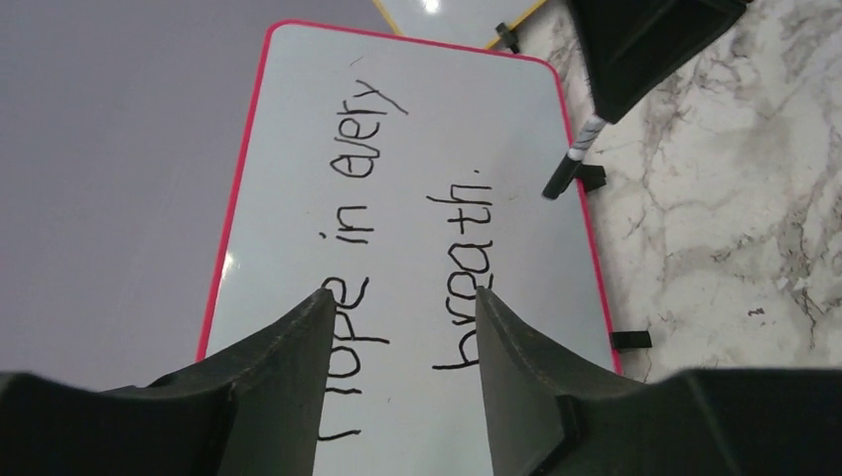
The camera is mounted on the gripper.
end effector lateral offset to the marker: right by 9.7 centimeters
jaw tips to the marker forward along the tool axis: 12.9 centimeters
